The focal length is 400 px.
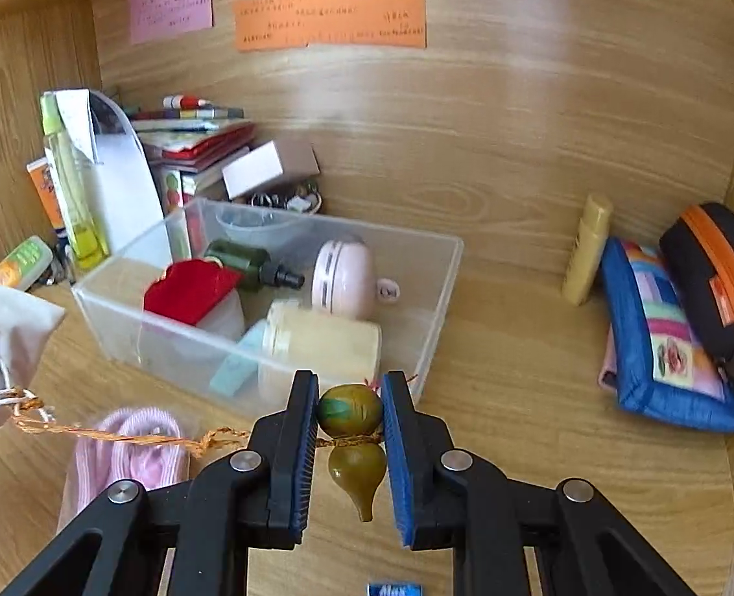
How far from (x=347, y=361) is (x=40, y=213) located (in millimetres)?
483

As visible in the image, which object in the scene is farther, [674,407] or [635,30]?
[635,30]

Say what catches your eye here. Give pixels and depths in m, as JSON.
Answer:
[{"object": "wooden desk", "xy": [546, 406], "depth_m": 0.258}]

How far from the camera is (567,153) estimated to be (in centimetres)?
31.9

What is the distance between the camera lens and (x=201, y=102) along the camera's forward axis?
388mm

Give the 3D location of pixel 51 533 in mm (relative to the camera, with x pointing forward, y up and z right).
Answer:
(160, -152, -195)

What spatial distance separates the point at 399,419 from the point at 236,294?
23.9cm

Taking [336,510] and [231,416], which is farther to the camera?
[231,416]

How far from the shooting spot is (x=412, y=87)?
0.335 meters

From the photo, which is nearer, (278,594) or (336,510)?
(278,594)

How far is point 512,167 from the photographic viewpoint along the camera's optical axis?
1.139ft

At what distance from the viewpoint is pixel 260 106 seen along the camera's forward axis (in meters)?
0.396

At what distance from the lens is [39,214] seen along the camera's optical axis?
1.303 feet

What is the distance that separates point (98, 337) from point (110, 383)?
0.039 m

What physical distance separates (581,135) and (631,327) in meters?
0.179

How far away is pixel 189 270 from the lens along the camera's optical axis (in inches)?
11.96

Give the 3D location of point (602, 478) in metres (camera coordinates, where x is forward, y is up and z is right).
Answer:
(0.208, -0.117, 0.153)

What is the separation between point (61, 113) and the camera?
11.96 inches
